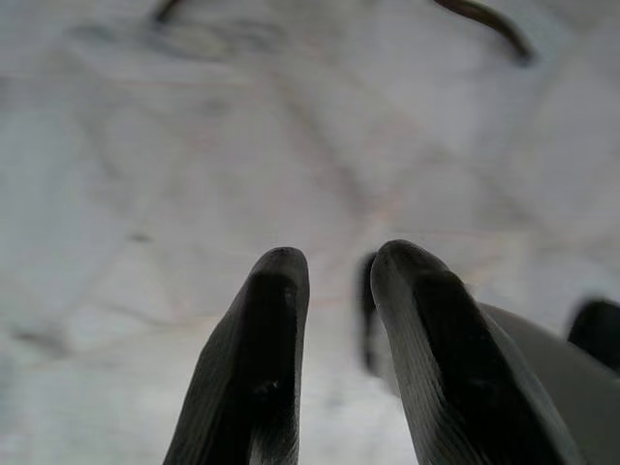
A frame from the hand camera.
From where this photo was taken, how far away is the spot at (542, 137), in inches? 30 inches
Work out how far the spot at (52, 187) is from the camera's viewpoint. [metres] 0.74 metres
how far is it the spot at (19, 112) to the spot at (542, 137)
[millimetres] 995 millimetres
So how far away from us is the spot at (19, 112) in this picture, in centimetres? 74 centimetres
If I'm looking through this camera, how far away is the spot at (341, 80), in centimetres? 73 centimetres
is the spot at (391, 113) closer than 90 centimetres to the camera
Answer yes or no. yes
